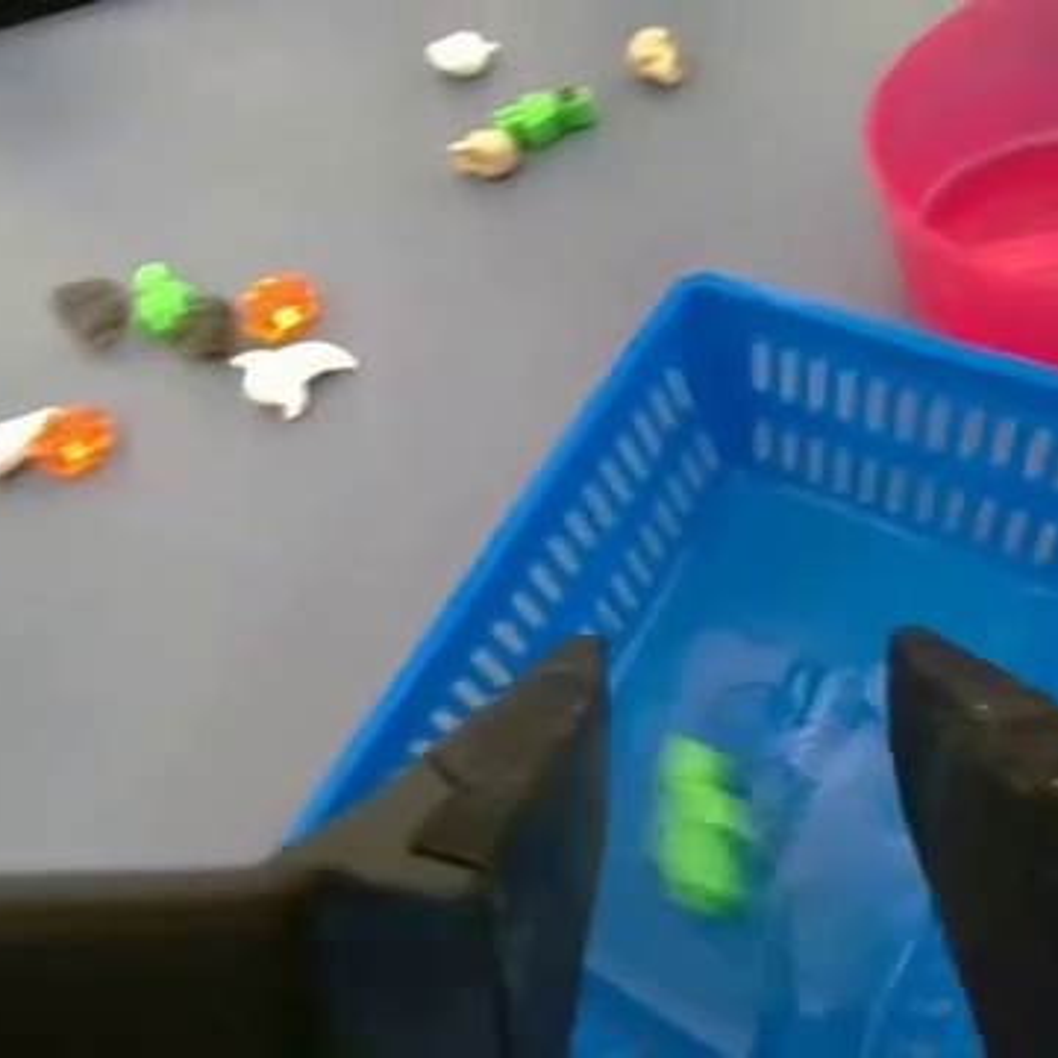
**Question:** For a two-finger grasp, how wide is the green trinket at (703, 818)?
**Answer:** 21 mm

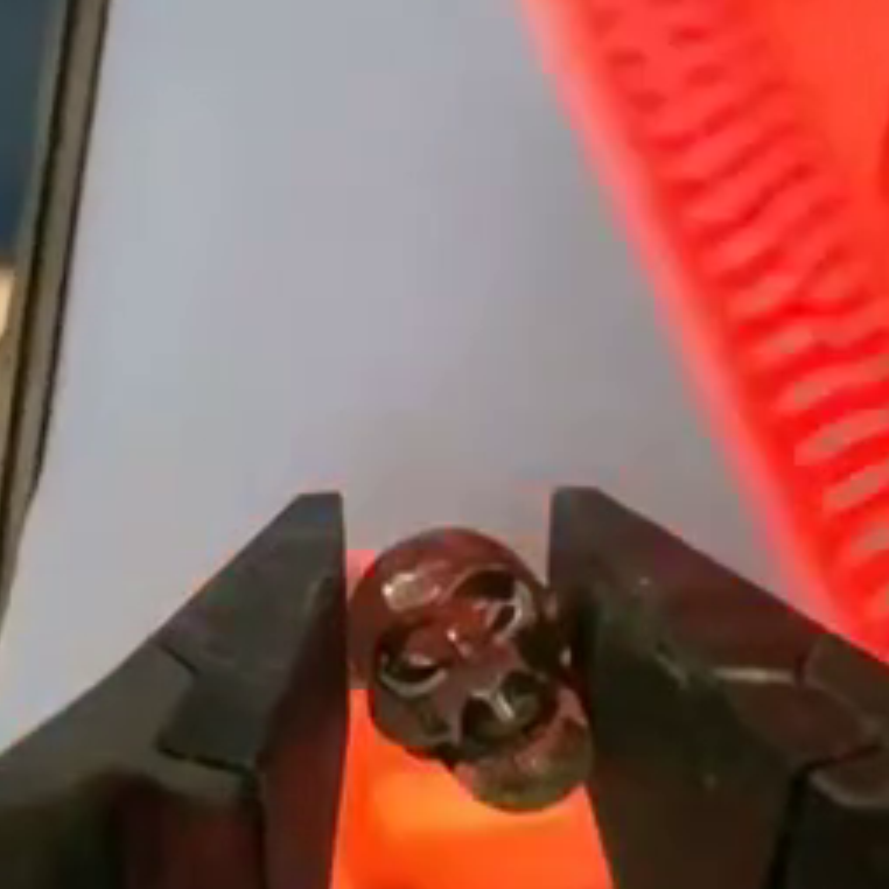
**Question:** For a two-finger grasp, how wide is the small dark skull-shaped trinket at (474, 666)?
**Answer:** 17 mm

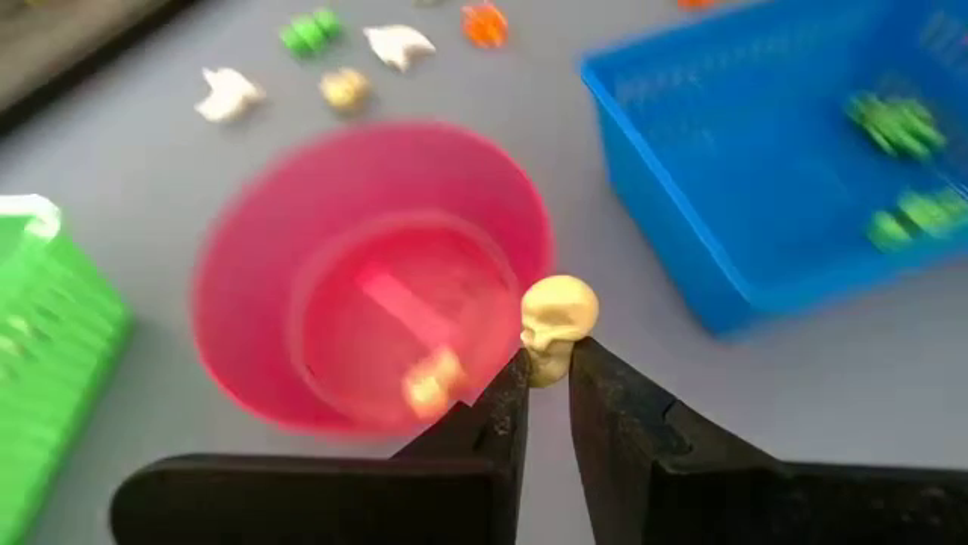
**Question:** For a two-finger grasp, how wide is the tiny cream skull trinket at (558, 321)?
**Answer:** 15 mm

